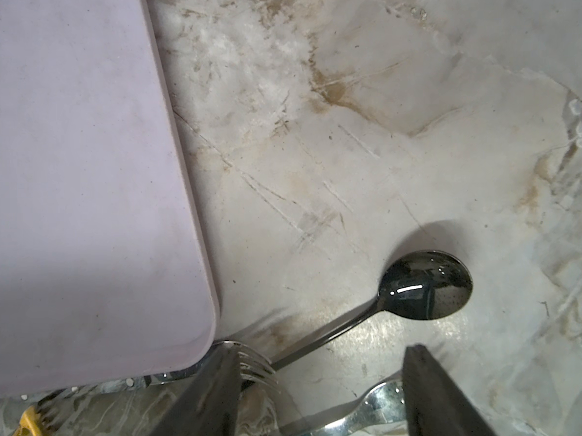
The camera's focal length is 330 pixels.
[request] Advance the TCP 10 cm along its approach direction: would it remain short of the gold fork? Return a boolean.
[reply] False
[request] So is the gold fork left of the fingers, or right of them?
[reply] I'm going with left.
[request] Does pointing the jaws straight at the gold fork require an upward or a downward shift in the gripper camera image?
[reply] Go down.
